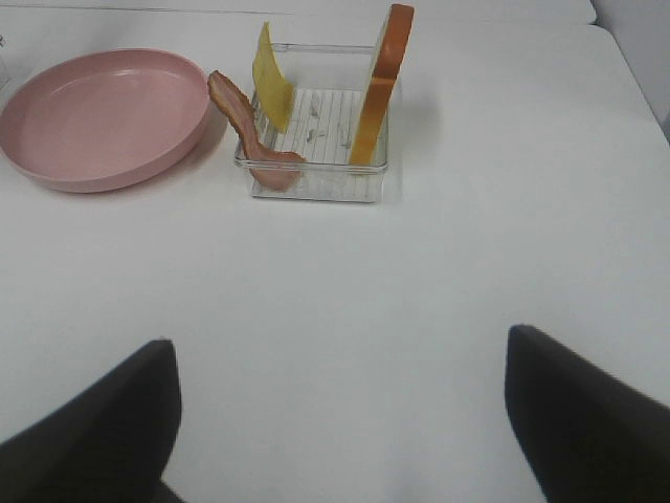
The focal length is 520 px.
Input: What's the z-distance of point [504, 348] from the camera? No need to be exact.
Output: 38 cm
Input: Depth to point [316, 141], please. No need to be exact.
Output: 53 cm
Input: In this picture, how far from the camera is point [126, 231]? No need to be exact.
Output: 46 cm
